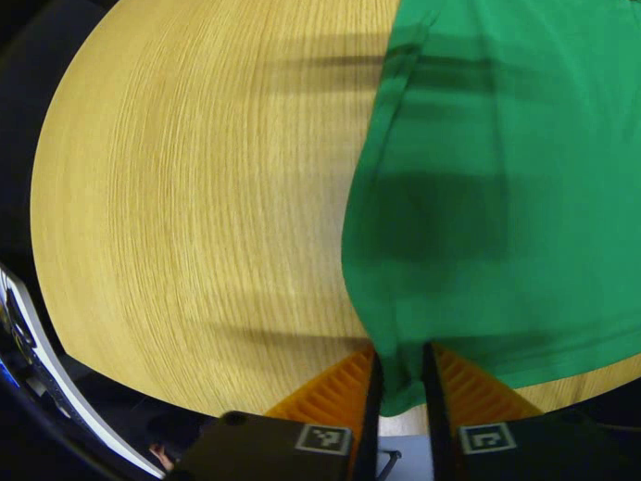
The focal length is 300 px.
Range to the point at 591,352? -> about 0.116 meters
Tell me the distance from the viewpoint to the point at 534,59. -> about 0.108 meters
How much is the distance from the point at 288,351 to the point at 243,139? -> about 0.131 meters
checking depth order, the point at 288,351 or the point at 388,160 nearer the camera? -> the point at 388,160
How much distance separates the camera from the point at 243,139? -> about 0.150 meters
The point at 249,38 from the point at 591,352, distance? -> about 0.323 meters
how far between the point at 534,59 and the point at 419,146 -> about 0.102 meters
How far is the point at 419,146 from where the picture was taken? -> about 0.131 meters
